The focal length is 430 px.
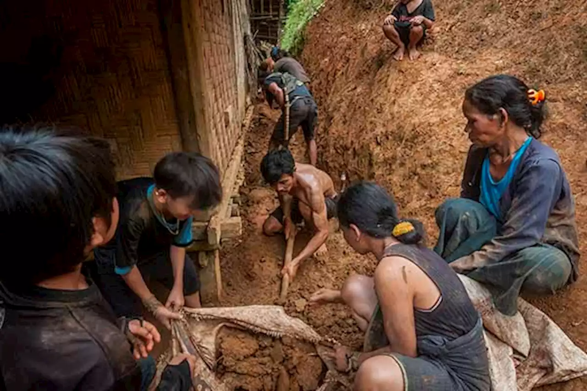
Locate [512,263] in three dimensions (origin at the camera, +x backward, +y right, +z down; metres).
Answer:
(-2.11, 1.06, 0.33)

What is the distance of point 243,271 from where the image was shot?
3.61 metres

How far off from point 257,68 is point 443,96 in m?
6.37

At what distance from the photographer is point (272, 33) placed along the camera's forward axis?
12188 mm

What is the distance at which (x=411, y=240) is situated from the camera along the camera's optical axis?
1.80 meters

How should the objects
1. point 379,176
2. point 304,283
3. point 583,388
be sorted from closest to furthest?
point 583,388 < point 304,283 < point 379,176

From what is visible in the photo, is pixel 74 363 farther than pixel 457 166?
No

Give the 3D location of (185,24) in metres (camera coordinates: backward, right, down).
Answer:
(-2.46, -0.62, -0.97)

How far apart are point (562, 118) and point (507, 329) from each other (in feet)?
7.54

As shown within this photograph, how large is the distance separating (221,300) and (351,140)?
98.2 inches

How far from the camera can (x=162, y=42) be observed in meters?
2.49

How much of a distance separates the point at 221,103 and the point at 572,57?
10.7 feet

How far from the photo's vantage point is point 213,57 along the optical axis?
3.69 m

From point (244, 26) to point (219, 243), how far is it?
620 cm

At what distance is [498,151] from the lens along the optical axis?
2.29 m

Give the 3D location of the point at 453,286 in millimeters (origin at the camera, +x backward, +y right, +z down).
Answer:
(-1775, 655, 373)

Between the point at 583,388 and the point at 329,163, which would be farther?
the point at 329,163

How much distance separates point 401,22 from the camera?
4762 mm

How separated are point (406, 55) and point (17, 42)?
382cm

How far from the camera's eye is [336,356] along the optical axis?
2225 mm

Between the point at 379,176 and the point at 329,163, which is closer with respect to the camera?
the point at 379,176

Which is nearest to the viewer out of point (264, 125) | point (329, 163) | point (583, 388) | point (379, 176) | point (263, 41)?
point (583, 388)

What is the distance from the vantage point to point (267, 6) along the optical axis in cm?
1159
